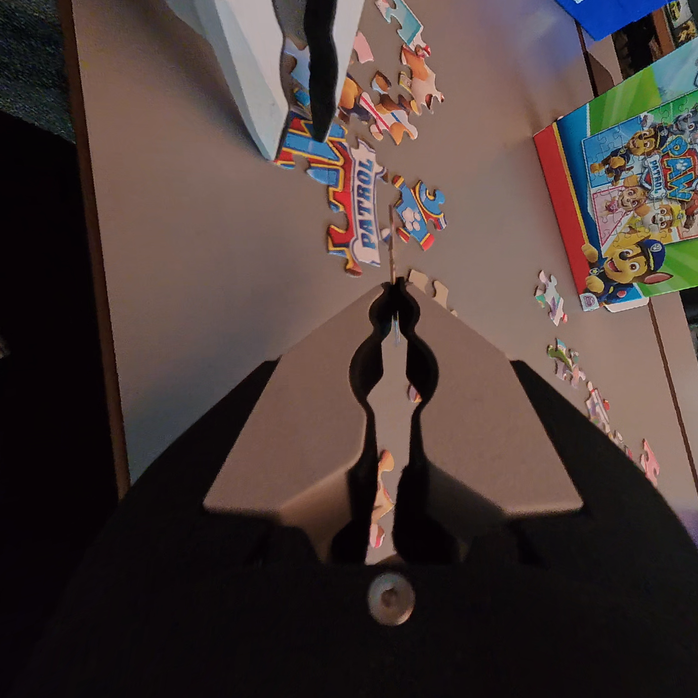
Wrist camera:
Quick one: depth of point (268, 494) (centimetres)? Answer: 6.9 centimetres
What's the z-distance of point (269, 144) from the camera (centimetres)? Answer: 17.6 centimetres
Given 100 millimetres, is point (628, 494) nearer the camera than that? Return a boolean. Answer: true
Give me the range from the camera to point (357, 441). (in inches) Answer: 3.0 inches
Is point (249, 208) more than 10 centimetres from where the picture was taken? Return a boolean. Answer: true
